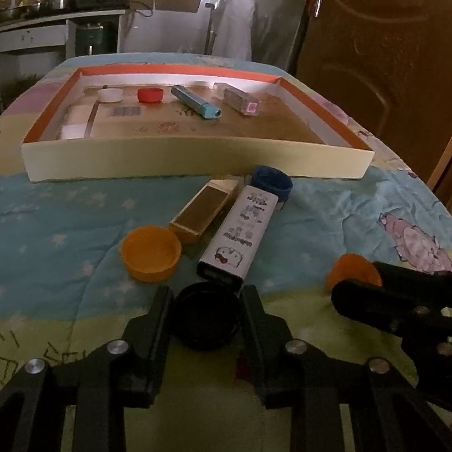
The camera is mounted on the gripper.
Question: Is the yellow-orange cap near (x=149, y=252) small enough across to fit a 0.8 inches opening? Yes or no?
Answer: No.

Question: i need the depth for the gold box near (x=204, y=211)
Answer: About 6.2 inches.

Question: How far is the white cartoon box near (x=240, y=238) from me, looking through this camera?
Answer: About 6.1 inches.

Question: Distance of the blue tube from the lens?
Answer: About 10.9 inches.

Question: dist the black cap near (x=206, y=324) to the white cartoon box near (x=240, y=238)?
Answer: About 2.2 inches.

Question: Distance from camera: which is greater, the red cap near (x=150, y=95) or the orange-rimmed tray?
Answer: The red cap.

